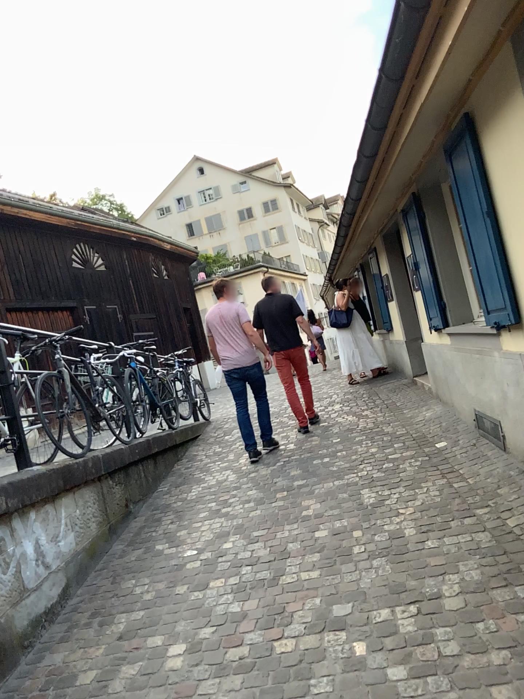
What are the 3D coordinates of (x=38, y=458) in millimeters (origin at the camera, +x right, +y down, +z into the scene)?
(-1475, 730, 3814)

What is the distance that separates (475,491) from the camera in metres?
3.73

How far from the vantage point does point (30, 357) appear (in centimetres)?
415

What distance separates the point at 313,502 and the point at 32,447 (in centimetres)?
200

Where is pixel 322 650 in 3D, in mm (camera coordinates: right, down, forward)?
(254, 1299, 2498)

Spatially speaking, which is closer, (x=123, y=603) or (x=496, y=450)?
(x=123, y=603)

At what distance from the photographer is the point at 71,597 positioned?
353 centimetres

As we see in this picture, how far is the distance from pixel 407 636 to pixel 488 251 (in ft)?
7.31

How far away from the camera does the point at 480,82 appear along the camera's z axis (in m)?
2.97

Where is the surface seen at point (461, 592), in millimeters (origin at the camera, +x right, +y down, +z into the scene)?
(907, 1120, 2658)

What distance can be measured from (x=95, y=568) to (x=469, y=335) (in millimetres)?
3127

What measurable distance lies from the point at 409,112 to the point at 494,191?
75cm

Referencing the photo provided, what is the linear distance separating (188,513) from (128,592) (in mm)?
1178

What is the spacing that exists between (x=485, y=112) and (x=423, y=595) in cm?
243

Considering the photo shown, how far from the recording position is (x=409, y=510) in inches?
144

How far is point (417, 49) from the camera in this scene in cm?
288

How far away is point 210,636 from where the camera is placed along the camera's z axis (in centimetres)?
280

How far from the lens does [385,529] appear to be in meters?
3.48

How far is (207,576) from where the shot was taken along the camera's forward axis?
3.43 metres
